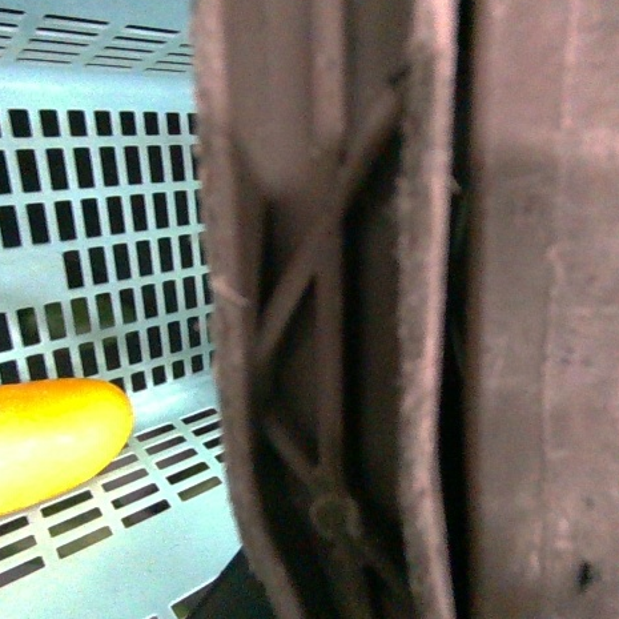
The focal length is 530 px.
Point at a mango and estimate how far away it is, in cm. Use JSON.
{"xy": [12, 449], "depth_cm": 23.1}
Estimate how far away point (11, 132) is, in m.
0.247
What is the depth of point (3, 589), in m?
0.217
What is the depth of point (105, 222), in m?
0.286
